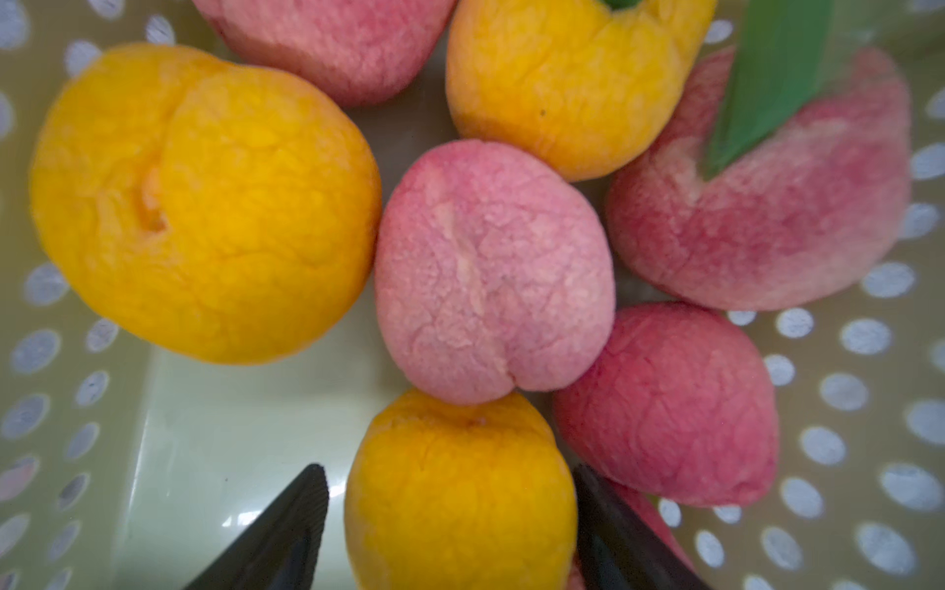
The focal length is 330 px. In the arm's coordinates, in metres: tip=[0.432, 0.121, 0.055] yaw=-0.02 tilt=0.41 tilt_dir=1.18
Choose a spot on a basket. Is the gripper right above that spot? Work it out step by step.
Basket: at (62, 409)
Where the gripper would land: (453, 483)
Gap right in the picture ≈ -0.101 m
Gap up in the picture ≈ 0.023 m
Picture right, in the arm's axes = (cos(yaw), sin(yaw)) = (cos(-0.02), sin(-0.02)) = (1.000, -0.020)
Picture up, in the arm's axes = (-sin(yaw), cos(yaw)) = (0.020, 1.000)
Move = gap right × picture right + gap up × picture up = -0.101 × (1.000, -0.020) + 0.023 × (0.020, 1.000) = (-0.101, 0.025) m
Target = tip + move = (0.432, 0.121) + (-0.101, 0.025) = (0.331, 0.146) m
Distance to move = √((-0.101)² + 0.025²) = 0.104 m
Lined up (within 0.02 m)? 0.104 ≥ 0.02, so no
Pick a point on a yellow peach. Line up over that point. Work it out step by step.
Yellow peach: at (460, 511)
Where the gripper would land: (453, 483)
Gap right in the picture ≈ -0.003 m
Gap up in the picture ≈ 0.011 m (as if seen from straight overhead; perspective puts the point's pixel below the landing spot)
Picture right, in the arm's axes = (cos(yaw), sin(yaw)) = (cos(-0.02), sin(-0.02)) = (1.000, -0.020)
Picture up, in the arm's axes = (-sin(yaw), cos(yaw)) = (0.020, 1.000)
Move = gap right × picture right + gap up × picture up = -0.003 × (1.000, -0.020) + 0.011 × (0.020, 1.000) = (-0.003, 0.011) m
Target = tip + move = (0.432, 0.121) + (-0.003, 0.011) = (0.429, 0.132) m
Distance to move = √((-0.003)² + 0.011²) = 0.011 m
Already lined up (within 0.02 m)? 0.011 < 0.02, so yes
